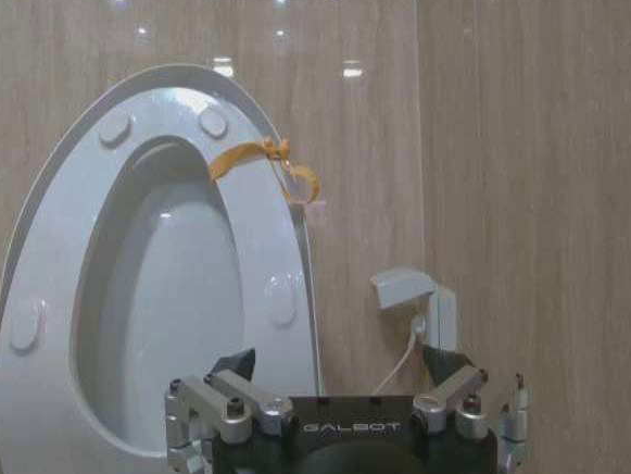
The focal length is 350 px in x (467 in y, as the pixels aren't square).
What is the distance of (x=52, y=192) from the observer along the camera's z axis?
45.3 centimetres

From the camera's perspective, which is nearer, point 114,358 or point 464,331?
point 114,358

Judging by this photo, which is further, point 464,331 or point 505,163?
point 464,331

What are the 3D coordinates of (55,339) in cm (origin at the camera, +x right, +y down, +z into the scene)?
(-28.9, 8.6, 39.3)

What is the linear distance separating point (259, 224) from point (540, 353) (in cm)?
36.4

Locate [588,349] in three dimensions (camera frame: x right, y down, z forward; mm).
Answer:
(275, 85, 338)

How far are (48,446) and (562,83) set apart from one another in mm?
619

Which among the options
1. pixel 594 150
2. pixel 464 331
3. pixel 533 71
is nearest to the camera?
pixel 594 150

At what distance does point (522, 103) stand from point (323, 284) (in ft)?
1.467

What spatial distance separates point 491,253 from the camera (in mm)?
513

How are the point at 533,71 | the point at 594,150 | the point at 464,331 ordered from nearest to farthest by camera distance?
the point at 594,150 < the point at 533,71 < the point at 464,331

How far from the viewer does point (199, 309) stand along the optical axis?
492 mm

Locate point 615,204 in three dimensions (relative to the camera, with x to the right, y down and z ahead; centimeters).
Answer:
(27.4, -2.2, 30.8)

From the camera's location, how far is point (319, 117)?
2.546 ft

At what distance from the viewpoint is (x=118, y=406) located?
44.2 centimetres

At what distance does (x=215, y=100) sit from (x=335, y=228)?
0.350m

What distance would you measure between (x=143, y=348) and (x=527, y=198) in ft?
1.717

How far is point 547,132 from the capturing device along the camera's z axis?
1.292ft

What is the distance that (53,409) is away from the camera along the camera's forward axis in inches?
14.69

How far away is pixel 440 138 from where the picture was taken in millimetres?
695

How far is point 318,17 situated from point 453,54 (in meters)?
0.311

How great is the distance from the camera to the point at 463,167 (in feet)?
1.979
